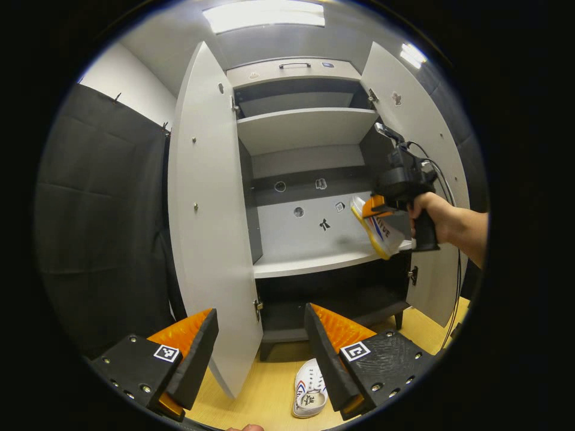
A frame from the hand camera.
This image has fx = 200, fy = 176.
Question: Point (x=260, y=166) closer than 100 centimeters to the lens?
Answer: Yes

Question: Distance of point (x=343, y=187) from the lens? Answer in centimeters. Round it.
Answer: 67

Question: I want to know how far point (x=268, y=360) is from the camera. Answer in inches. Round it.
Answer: 16

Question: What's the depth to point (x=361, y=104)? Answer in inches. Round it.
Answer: 20

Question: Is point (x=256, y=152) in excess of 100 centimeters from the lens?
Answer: No

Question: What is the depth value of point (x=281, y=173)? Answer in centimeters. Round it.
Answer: 67

